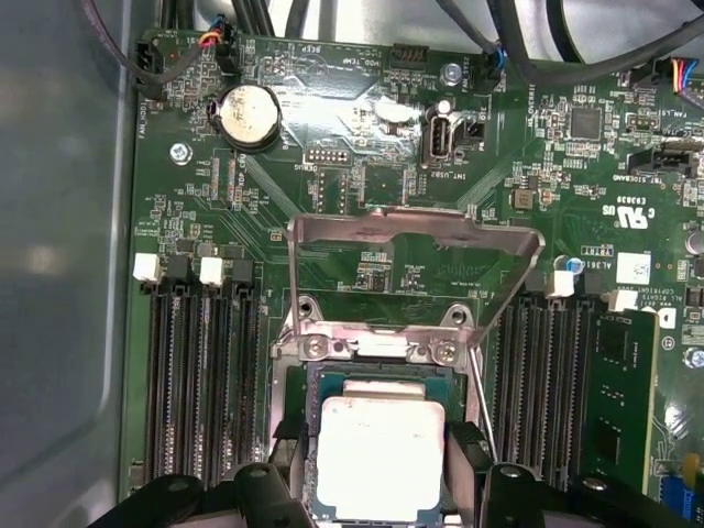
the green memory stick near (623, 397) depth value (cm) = 14.2
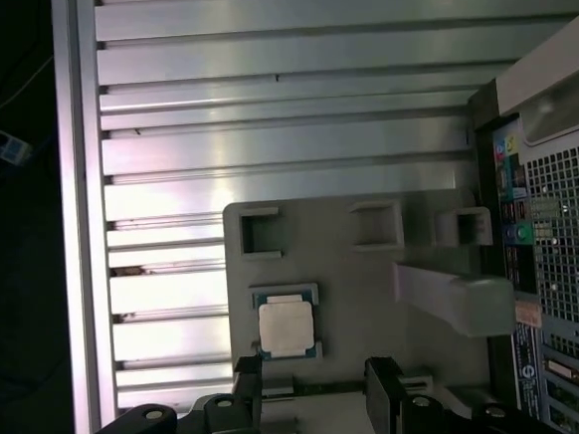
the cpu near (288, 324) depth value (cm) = 31.3
